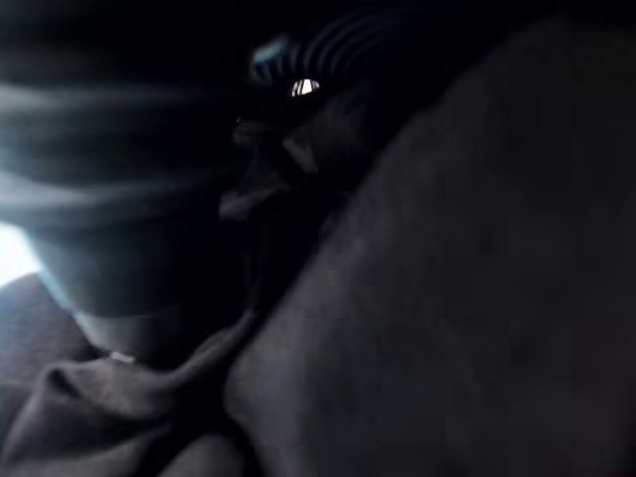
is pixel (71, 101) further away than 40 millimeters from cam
Yes
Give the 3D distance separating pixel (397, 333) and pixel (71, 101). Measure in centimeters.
Roughly 10.6 centimeters
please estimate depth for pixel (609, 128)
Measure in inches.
Roughly 2.7 inches
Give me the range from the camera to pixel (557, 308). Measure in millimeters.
Roughly 66 millimeters
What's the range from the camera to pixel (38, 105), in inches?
Roughly 3.0 inches
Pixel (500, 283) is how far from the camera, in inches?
Roughly 2.9 inches
